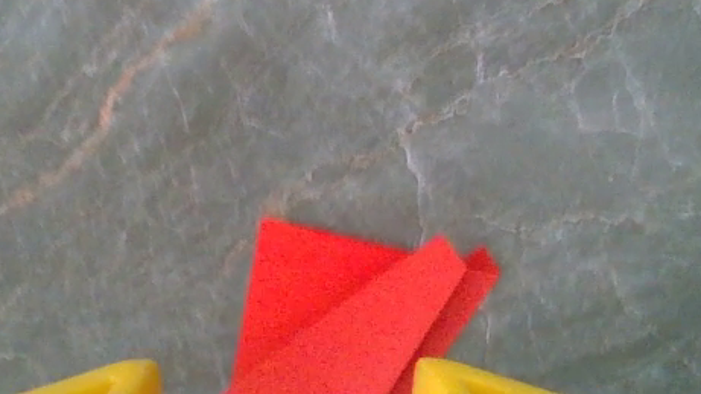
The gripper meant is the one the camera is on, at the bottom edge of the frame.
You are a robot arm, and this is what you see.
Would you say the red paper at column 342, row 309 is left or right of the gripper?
The answer is right.
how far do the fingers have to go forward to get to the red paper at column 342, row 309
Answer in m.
The red paper at column 342, row 309: 0.092 m.
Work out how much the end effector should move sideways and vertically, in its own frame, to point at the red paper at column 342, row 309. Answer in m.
It's 0.019 m to the right and 0.061 m down.
